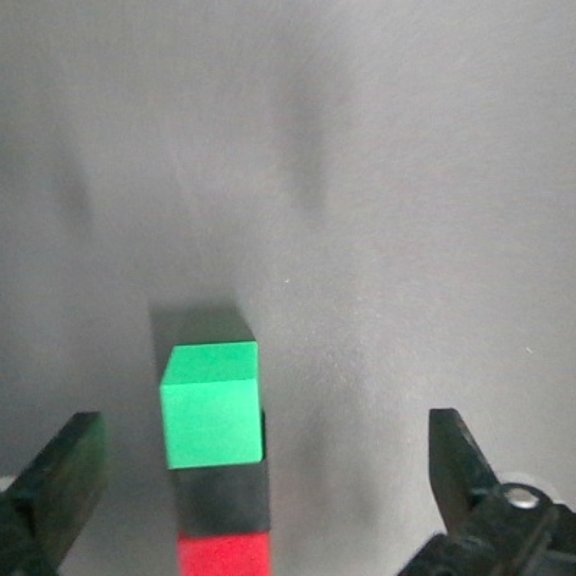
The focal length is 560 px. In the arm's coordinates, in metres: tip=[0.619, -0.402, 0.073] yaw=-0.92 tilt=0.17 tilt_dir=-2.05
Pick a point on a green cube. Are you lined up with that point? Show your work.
Green cube: at (210, 385)
Going straight down, the gripper lands at: (266, 338)
Offset right in the picture: about -0.020 m
Offset up in the picture: about 0.002 m
Picture right, in the arm's axes = (cos(yaw), sin(yaw)) = (cos(-0.92), sin(-0.92)) = (0.606, -0.796)
Picture up, in the arm's axes = (-sin(yaw), cos(yaw)) = (0.796, 0.606)
Move = offset right * picture right + offset up * picture up = -0.020 * (0.606, -0.796) + 0.002 * (0.796, 0.606) = (-0.011, 0.017) m
Goal = tip + move = (0.619, -0.402) + (-0.011, 0.017) = (0.608, -0.385) m
Distance to move = sqrt((-0.011)^2 + 0.017^2) = 0.02025 m
Lined up (within 0.02 m)? 0.02025 >= 0.02, so no
